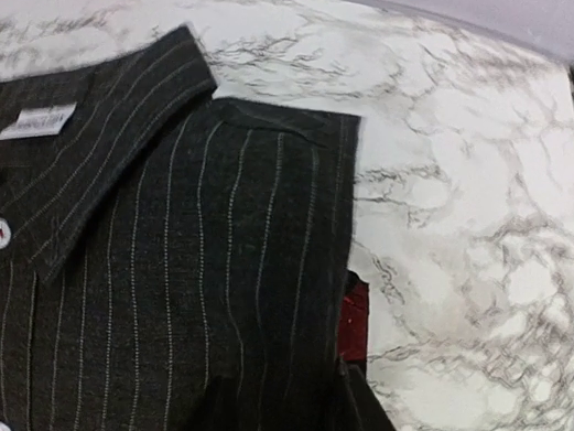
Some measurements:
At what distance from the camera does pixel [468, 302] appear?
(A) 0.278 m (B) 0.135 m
A
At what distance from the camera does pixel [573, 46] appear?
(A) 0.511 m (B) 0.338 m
B
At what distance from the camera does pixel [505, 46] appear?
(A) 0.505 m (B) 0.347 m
B
